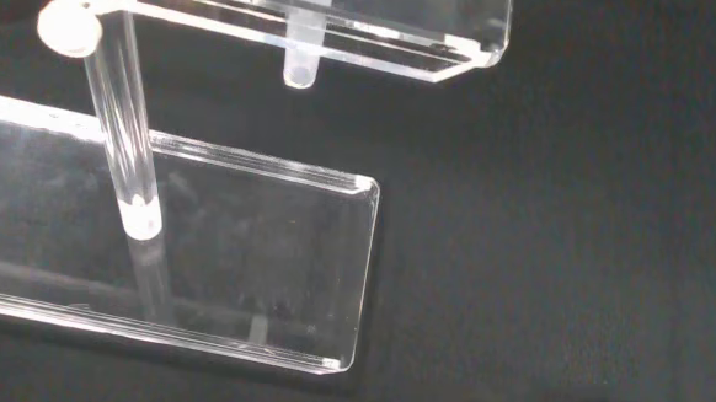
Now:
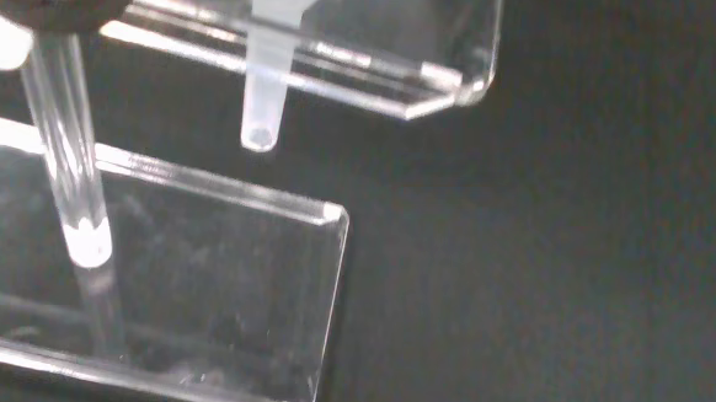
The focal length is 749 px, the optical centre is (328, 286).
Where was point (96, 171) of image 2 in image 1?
[149, 152]
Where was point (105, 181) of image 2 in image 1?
[155, 161]
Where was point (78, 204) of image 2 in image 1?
[132, 182]
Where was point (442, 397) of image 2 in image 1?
[471, 369]
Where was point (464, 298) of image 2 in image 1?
[494, 275]
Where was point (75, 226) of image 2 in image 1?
[129, 202]
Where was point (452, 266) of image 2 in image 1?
[483, 244]
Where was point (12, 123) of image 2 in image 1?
[69, 106]
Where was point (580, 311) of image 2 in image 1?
[608, 289]
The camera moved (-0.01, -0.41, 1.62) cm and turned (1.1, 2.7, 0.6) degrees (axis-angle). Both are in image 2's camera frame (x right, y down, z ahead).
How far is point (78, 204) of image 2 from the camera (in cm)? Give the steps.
Match in image 1: (132, 182)
Lens distortion: small
Without the rotation = (132, 182) rotated by (-1.1, -2.7, -0.6) degrees = (93, 198)
Shift in x = 93 - 78 = 15 px
Pixels from centre = 93 - 328 = -235 px
Depth = (focal length * move right - pixels from centre * move ahead) / shift = (749 * (-0.01) - (-235) * 1.62) / 15 = (-7.49 - (-380.7)) / 15 = 373.21 / 15 = 24.9 cm
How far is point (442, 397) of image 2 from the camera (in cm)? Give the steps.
Match in image 1: (471, 369)
Lens distortion: small
Without the rotation = (471, 369) rotated by (-1.1, -2.7, -0.6) degrees = (436, 382)
Shift in y = 382 - 397 = -15 px
Pixels from centre = 382 - 286 = 96 px
Depth = (focal length * move down - pixels from centre * move ahead) / shift = (749 * (-0.41) - 96 * 1.62) / (-15) = (-307.09 - 155.52) / (-15) = -462.61 / (-15) = 30.8 cm
